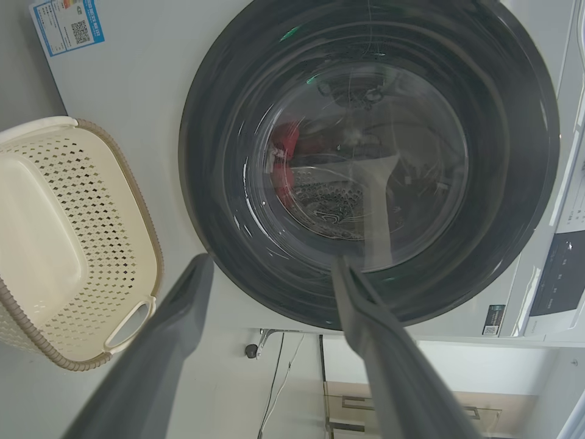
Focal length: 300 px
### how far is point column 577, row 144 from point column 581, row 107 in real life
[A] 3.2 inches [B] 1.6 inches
B

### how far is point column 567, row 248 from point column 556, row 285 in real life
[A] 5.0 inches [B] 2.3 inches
B

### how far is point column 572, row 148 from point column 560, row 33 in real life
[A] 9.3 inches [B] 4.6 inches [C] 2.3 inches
B

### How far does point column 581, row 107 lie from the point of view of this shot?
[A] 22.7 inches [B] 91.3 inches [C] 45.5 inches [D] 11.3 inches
D

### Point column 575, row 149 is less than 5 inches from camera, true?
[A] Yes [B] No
B

